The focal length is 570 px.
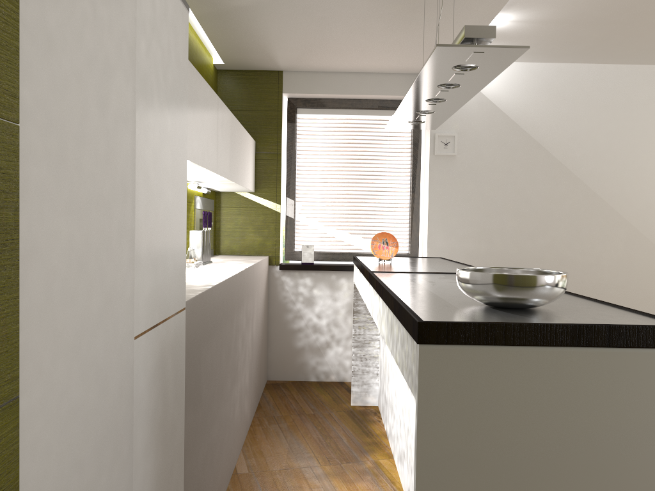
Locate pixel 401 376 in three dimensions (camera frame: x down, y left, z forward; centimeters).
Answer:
(71, -40, 308)

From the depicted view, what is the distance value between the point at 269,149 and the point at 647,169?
10.5ft

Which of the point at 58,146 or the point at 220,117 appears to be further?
the point at 220,117

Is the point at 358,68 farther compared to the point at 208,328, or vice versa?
the point at 358,68

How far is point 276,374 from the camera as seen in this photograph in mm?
4931

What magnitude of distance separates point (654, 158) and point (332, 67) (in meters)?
2.81

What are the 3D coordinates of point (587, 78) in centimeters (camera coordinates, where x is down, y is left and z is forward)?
(-140, -218, 475)

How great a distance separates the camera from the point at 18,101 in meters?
0.85

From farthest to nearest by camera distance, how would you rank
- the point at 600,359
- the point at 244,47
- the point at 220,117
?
the point at 244,47
the point at 220,117
the point at 600,359

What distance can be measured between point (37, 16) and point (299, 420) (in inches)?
135

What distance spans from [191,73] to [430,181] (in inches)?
106

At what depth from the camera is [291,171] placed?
198 inches

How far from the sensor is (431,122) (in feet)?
11.1

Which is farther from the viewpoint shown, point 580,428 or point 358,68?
point 358,68

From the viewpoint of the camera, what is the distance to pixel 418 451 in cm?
134

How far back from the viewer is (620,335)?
4.38ft

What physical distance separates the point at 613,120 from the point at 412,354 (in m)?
4.20

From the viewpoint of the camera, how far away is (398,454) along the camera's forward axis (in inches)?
123

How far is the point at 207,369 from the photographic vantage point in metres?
2.35

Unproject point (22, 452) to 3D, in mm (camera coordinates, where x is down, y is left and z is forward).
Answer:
(323, 477, 886)

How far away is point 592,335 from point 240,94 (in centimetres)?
405

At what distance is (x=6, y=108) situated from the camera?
82 cm

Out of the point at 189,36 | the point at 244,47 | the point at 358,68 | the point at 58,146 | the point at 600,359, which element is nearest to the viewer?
the point at 58,146
